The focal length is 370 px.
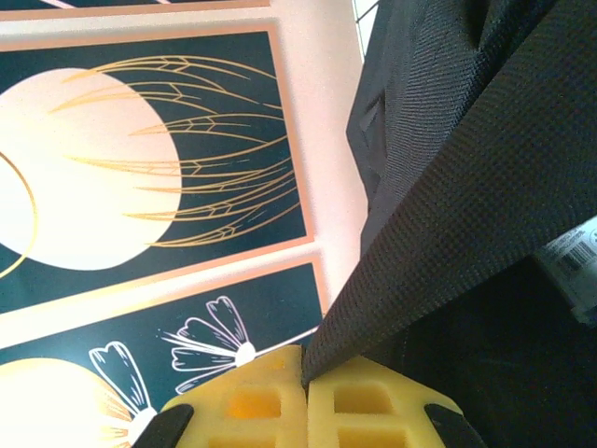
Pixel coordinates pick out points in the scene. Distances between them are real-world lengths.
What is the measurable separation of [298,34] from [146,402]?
1.901ft

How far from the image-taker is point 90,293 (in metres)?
0.488

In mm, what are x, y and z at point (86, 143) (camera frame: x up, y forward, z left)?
(109, 472, 274)

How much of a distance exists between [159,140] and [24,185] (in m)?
0.172

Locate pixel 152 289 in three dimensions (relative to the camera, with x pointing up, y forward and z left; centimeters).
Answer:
(-8.6, 51.3, 20.4)

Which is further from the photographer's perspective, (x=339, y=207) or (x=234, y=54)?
(x=339, y=207)

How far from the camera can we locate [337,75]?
564 millimetres

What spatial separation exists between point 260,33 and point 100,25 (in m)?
0.209

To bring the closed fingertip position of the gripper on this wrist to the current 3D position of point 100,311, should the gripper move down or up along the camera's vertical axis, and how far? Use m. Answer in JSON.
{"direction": "down", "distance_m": 0.078}

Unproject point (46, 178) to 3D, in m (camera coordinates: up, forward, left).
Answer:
(0.062, 0.460, 0.318)

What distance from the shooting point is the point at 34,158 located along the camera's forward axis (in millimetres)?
455

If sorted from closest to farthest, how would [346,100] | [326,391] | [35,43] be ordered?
[326,391], [35,43], [346,100]

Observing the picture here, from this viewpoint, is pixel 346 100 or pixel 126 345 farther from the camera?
pixel 346 100

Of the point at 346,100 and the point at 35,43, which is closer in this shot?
the point at 35,43

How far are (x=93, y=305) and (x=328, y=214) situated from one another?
0.358 meters

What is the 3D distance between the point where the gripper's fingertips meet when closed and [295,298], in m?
0.495

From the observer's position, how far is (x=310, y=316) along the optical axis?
1.942ft

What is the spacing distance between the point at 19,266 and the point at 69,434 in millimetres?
236

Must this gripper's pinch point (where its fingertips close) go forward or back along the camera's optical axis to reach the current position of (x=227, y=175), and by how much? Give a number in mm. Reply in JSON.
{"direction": "forward", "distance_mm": 440}

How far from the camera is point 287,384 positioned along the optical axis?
70mm

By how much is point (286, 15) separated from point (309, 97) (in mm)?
121

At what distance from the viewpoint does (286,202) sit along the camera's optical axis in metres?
0.563

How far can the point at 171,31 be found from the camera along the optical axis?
0.491 metres

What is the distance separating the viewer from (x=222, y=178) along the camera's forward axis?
1.741ft

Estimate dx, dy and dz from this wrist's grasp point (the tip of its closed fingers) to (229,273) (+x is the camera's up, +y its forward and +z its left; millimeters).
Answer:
(-32, 453, 105)

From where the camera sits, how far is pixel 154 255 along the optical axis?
51.1 cm

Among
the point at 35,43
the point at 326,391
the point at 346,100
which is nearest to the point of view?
the point at 326,391
